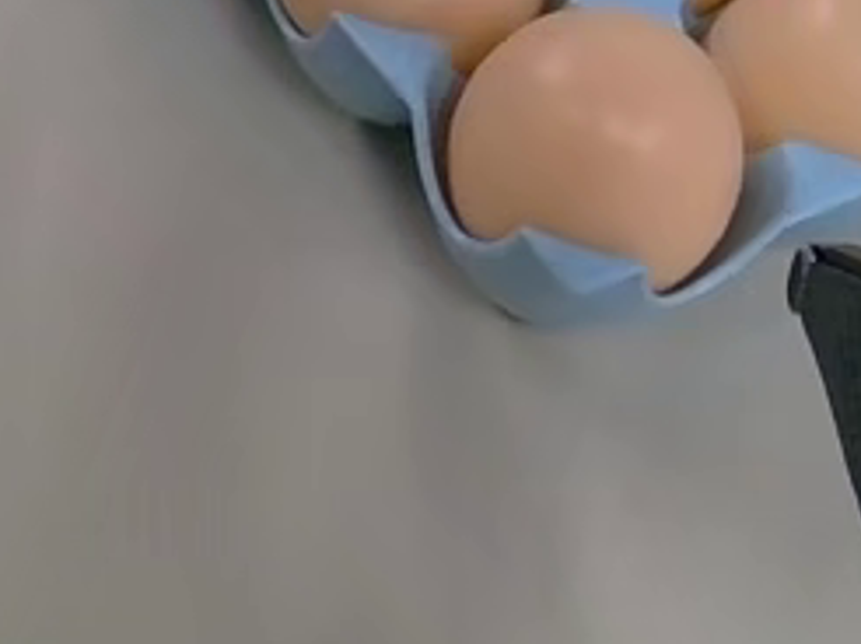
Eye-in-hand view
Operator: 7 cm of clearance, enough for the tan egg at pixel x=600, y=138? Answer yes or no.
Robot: yes
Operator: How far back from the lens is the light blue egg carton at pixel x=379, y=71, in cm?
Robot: ~20.4 cm
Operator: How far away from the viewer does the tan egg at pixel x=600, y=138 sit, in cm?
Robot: ~18.2 cm
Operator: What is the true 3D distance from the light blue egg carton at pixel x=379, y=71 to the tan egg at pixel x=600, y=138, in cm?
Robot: ~3.6 cm
